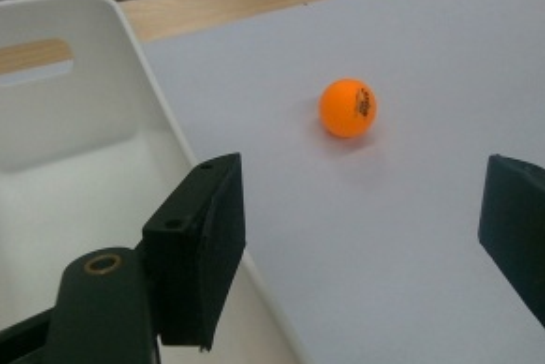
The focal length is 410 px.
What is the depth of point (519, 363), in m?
0.214
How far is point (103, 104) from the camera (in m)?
0.246
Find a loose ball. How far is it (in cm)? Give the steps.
Location: (347, 109)
Edge pixels: (347, 77), (347, 137)
Span in pixels = 137 - 77 = 60 px
Physical span ≈ 4.0 cm
Distance = focal length × physical span / span in pixels = 410 × 4.0 / 60 = 27.3 cm
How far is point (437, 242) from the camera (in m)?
0.252
